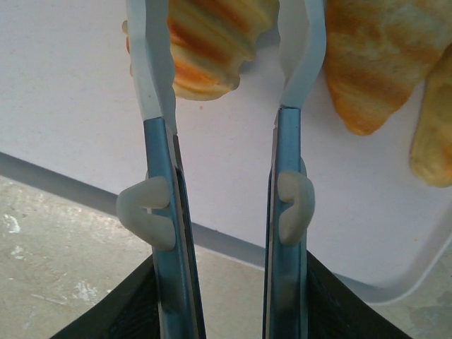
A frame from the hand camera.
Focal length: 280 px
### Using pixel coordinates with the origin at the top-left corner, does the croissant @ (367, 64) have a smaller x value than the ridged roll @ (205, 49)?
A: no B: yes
A

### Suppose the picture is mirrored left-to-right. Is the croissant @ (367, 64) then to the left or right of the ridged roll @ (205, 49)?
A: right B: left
B

